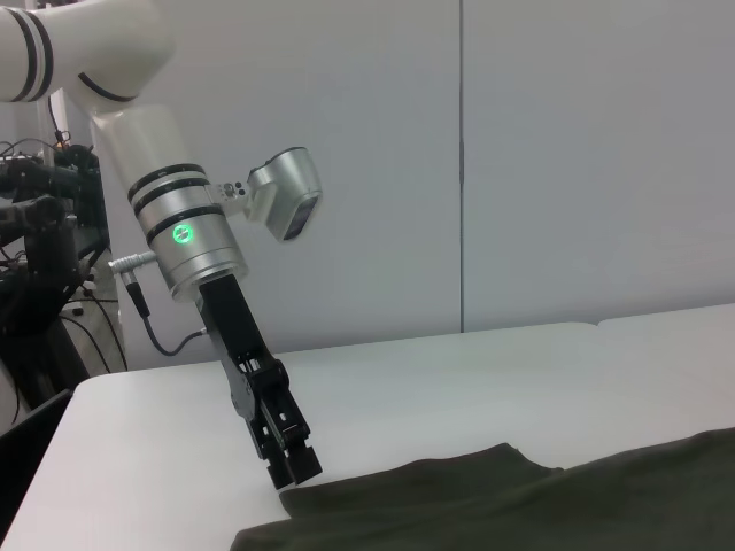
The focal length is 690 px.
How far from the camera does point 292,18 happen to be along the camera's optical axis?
72.3 centimetres

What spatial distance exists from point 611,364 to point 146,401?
47.1 cm

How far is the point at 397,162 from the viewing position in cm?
78.6

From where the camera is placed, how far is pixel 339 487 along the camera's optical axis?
516 millimetres

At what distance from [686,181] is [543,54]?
25.0 cm

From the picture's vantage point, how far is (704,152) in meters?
0.859

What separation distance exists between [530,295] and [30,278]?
1.023 metres

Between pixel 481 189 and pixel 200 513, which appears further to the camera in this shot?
pixel 481 189

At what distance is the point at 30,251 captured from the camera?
1370 mm

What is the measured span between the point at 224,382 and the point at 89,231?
1.046 m

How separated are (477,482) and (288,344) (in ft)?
1.212

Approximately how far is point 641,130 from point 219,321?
0.600 m

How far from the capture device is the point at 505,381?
0.694 meters

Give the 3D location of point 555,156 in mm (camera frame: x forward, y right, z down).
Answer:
(821, 213, -144)

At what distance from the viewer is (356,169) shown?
78.1cm

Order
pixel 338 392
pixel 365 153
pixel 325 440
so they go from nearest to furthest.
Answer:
pixel 325 440
pixel 338 392
pixel 365 153

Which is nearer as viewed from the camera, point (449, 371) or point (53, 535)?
point (53, 535)

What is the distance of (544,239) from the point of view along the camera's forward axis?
2.787 ft

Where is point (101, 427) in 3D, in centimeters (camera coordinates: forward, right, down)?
(63.2, -24.6, 13.5)

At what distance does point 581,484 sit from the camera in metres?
0.493

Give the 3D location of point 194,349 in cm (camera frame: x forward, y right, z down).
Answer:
(80.9, -20.8, 8.2)

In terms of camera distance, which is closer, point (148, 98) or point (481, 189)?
point (148, 98)

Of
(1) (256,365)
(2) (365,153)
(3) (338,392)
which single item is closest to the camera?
(1) (256,365)
